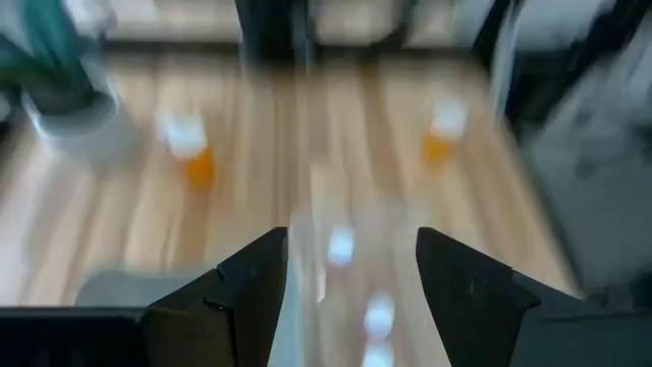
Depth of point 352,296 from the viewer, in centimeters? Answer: 38.3 cm
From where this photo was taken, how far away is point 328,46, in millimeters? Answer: 572 mm
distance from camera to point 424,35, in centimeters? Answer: 61.5 cm
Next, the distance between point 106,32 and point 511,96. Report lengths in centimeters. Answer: 71.8 cm
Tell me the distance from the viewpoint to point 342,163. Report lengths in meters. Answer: 0.476 m
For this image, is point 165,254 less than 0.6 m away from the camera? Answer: yes
